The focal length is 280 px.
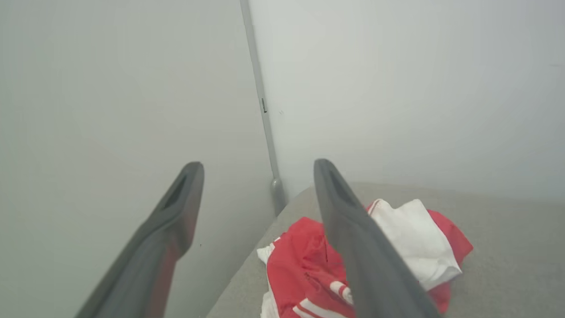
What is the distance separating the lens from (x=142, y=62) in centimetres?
40.3

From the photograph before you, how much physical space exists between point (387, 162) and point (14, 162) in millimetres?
642

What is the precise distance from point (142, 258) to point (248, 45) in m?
0.629

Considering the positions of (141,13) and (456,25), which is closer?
(141,13)

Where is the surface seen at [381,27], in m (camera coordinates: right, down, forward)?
(0.189, -0.251, 0.527)

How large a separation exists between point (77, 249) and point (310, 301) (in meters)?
0.310

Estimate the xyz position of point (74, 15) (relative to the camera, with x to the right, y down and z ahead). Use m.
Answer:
(-0.255, -0.176, 0.316)

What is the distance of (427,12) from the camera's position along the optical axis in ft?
1.593

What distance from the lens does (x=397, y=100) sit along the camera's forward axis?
0.575 m

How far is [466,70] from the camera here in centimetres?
50.0

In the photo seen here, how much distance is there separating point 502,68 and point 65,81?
2.172 ft

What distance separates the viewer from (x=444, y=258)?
10.03 inches

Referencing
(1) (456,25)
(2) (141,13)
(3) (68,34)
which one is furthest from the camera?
(1) (456,25)

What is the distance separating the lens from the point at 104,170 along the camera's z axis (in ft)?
1.213

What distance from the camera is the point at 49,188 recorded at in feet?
1.027

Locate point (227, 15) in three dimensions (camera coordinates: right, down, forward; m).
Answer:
(-0.113, -0.295, 0.555)

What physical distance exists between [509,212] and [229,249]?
52.0cm

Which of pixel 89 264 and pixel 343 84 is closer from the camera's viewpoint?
pixel 89 264

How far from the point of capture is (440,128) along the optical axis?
562 mm

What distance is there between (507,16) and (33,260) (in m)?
0.755

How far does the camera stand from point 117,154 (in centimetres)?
38.3

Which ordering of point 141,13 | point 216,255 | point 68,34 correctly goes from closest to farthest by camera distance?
point 68,34 → point 141,13 → point 216,255
